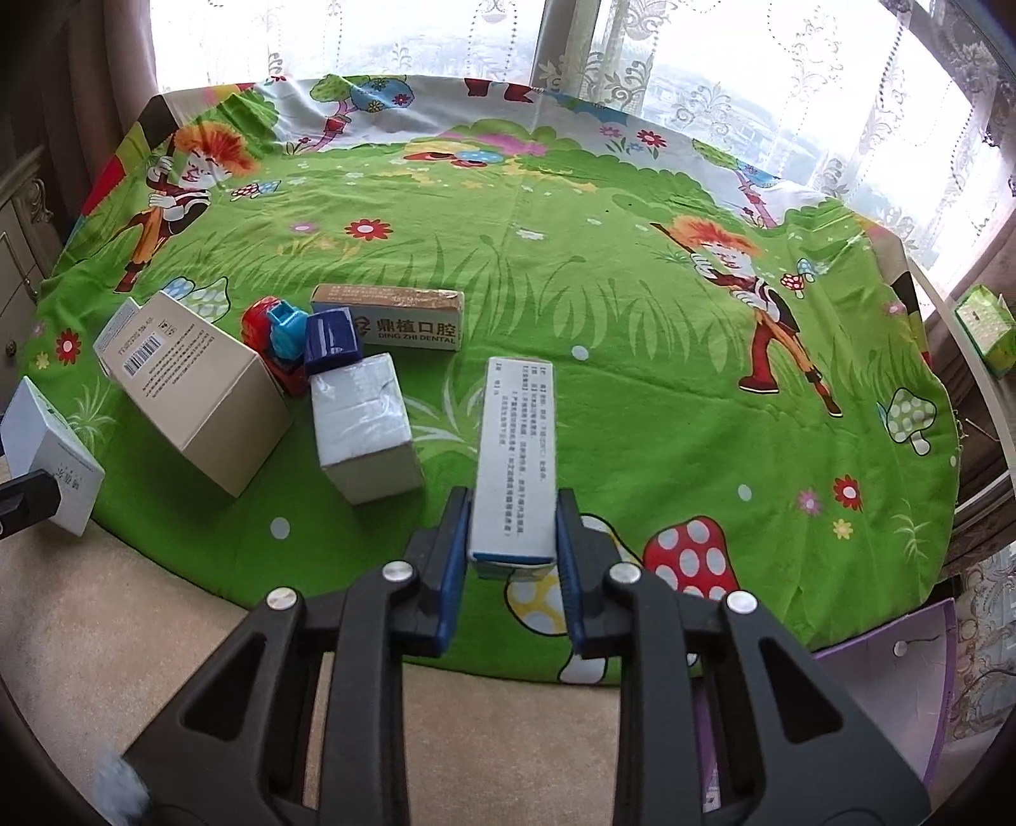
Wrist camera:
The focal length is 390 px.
Operator: Could a parallel gripper set to 5 cm close around the slim white box at [518, 458]?
Robot: yep
Operator: Need depth of the big tan box at [197, 388] from the camera.
Robot: approximately 11.4 cm
